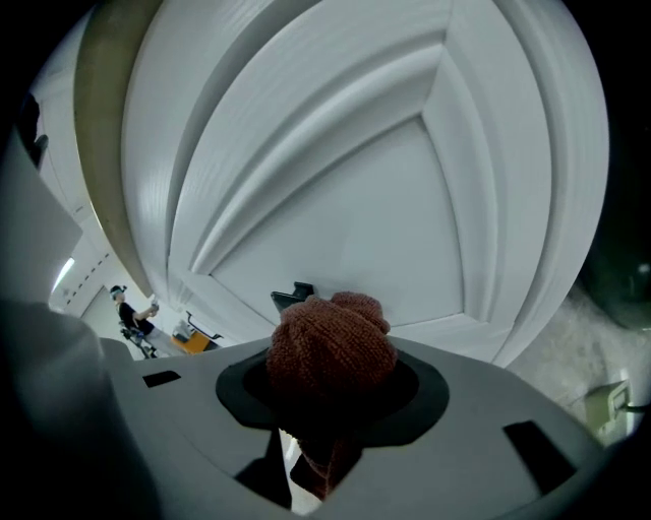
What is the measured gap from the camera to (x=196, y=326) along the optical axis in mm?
331

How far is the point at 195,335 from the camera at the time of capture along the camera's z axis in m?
1.38
